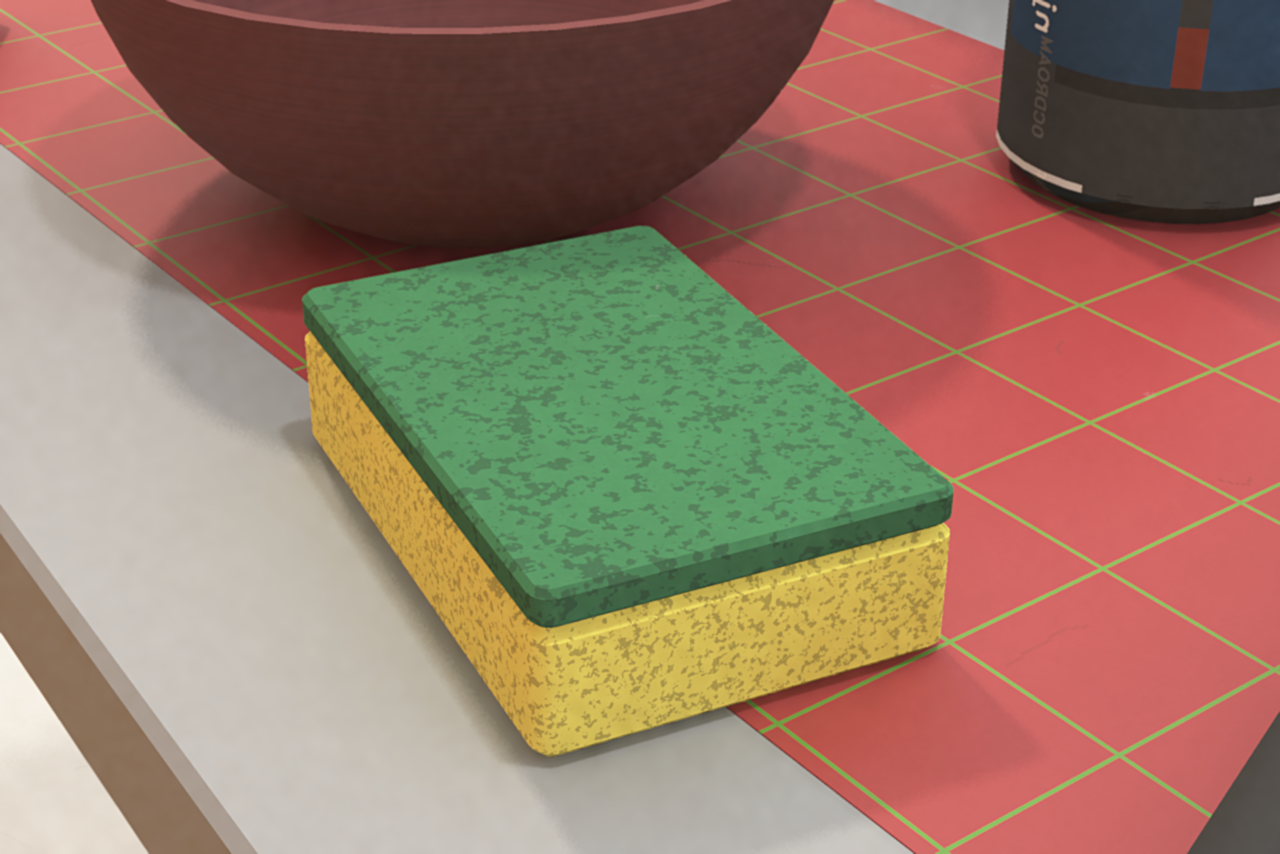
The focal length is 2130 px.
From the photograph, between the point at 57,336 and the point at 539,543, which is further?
the point at 57,336

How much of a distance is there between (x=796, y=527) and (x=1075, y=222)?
0.18 metres

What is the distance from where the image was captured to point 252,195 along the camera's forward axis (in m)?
0.45

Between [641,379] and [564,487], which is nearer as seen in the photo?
[564,487]

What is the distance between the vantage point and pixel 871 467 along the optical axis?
29.6 cm

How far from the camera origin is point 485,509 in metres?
0.29

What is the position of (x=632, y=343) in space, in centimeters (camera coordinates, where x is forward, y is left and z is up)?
(32.8, 0.1, 1.3)

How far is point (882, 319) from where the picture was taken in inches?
15.64

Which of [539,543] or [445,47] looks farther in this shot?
[445,47]

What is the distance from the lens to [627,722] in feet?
0.93

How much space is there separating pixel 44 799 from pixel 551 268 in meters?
1.10

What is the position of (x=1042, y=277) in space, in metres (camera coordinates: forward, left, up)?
(0.414, -0.078, 0.029)

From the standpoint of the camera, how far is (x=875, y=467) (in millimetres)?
296

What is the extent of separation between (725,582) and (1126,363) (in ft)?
0.43

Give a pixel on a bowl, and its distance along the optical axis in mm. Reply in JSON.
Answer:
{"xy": [464, 102], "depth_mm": 365}

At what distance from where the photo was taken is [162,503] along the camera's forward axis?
339 mm

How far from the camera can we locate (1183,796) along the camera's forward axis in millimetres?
277

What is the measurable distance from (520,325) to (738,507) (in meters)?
0.06
